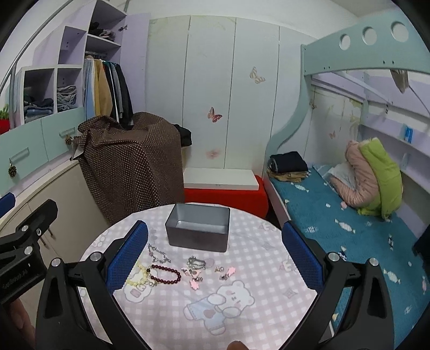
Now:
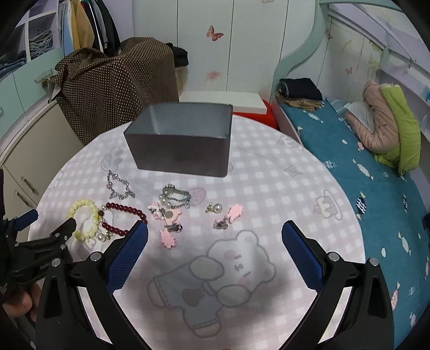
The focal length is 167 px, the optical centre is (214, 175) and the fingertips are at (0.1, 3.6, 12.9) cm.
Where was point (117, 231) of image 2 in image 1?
[161, 281]
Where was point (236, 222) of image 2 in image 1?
[232, 276]
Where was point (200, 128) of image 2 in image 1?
[209, 222]
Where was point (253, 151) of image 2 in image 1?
[242, 235]
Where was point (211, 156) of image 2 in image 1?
[218, 242]
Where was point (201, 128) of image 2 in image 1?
[209, 220]
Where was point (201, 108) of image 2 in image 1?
[210, 209]
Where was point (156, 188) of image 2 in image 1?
[184, 257]
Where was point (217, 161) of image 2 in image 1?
[221, 244]
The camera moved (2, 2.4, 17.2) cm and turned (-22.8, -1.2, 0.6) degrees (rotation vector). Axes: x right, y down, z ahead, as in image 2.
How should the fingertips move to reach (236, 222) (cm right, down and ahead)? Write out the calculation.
In image 1: (232, 276)
Lens distortion: too large to triangulate
Estimated depth ≈ 18.8 cm
Right of the camera ≈ 2.6 cm
Down from the camera ≈ 5.5 cm
From the fingertips = (right, down, depth) − fingertips = (2.6, 5.5, 18.8) − (0.1, 3.6, 12.9) = (2.5, 1.9, 5.9) cm
Is that point where the fingertips would close? no
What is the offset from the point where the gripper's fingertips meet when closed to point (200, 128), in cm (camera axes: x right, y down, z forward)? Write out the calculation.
In image 1: (209, 222)
Lens distortion: too large to triangulate
Estimated depth ≈ 28.0 cm
Right of the camera ≈ -2.4 cm
Down from the camera ≈ -8.1 cm
From the fingertips = (right, down, depth) − fingertips = (-2.4, -8.1, 28.0) − (0.1, 3.6, 12.9) = (-2.5, -11.7, 15.1) cm
Is that point where the fingertips would close? no
